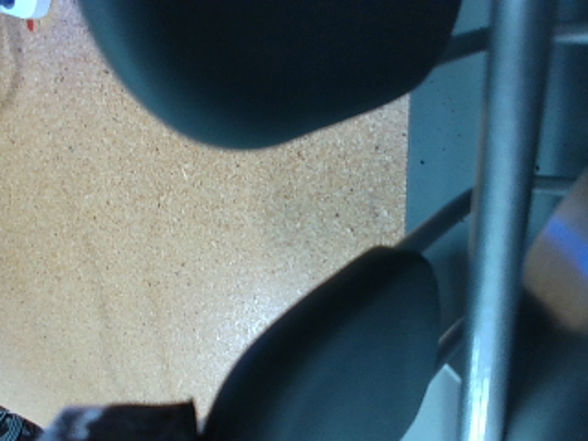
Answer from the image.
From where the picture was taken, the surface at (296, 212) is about 27.3 cm away.
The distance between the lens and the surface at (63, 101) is 33.1 cm.
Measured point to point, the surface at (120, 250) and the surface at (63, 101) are 9.6 cm apart.
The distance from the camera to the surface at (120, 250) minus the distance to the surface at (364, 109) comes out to 29.1 cm.
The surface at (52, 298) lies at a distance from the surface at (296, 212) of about 24.8 cm.
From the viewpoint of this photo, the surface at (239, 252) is 30.4 cm away.
